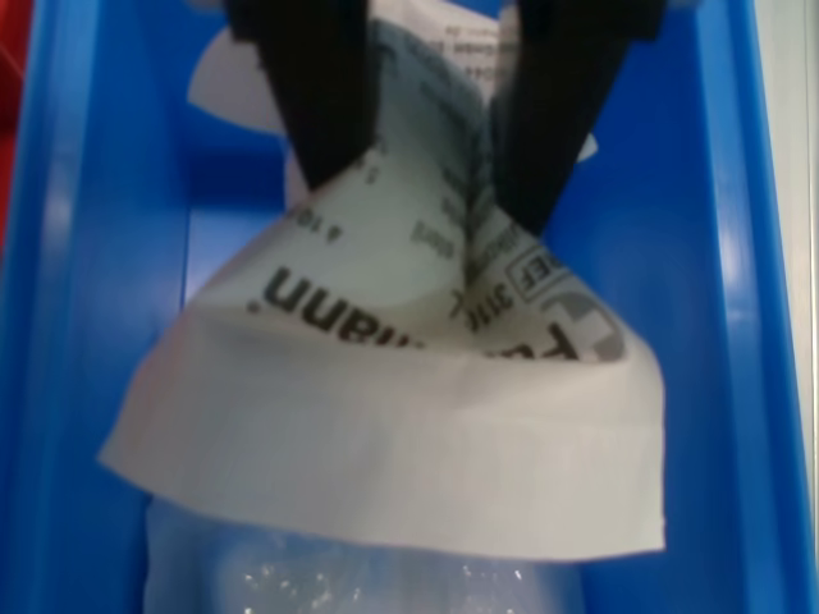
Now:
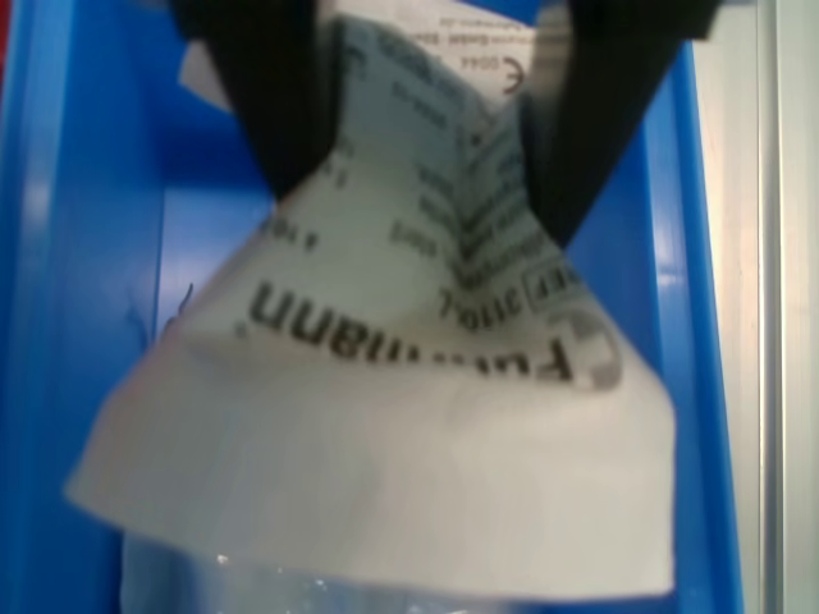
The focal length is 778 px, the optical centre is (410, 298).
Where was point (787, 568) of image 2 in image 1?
out of view
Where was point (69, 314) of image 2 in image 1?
[90, 339]
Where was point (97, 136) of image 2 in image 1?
[121, 154]
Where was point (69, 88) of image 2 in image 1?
[92, 104]
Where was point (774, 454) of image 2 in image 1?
out of view
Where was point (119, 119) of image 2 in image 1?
[143, 137]
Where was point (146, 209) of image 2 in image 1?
[169, 229]
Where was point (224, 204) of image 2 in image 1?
[249, 223]
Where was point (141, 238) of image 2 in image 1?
[164, 259]
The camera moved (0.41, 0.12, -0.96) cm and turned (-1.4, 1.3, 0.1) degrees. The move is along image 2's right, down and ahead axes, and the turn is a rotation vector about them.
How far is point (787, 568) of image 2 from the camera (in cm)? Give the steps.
Same point in image 1: out of view, so can't triangulate
Estimated depth ≈ 28.6 cm
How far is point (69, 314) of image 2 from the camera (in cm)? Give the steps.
Same point in image 1: (90, 339)
Lens distortion: small
With the camera's turn undone = (90, 339) rotated by (1.4, -1.3, -0.1) degrees = (70, 321)
Disparity in y = 321 - 314 = 7 px, too small to triangulate
Estimated depth ≈ 17.1 cm
